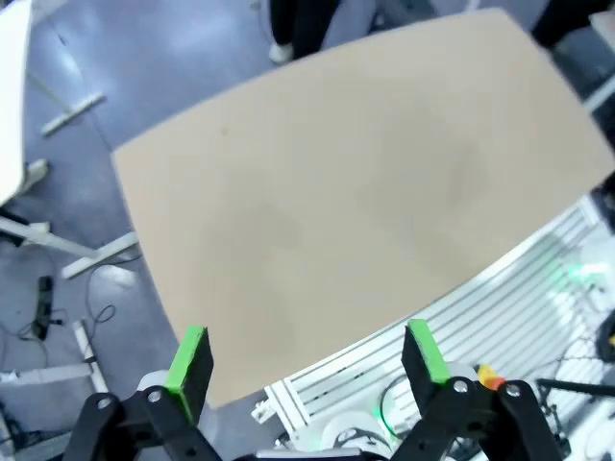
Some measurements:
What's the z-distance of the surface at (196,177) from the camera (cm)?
69.0 centimeters
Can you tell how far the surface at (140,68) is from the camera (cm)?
183.4 centimeters
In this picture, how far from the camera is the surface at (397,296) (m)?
0.629 meters
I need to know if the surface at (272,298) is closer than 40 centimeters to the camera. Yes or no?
no
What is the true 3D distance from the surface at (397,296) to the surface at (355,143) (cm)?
32.0 centimeters
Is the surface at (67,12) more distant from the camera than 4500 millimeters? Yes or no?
no
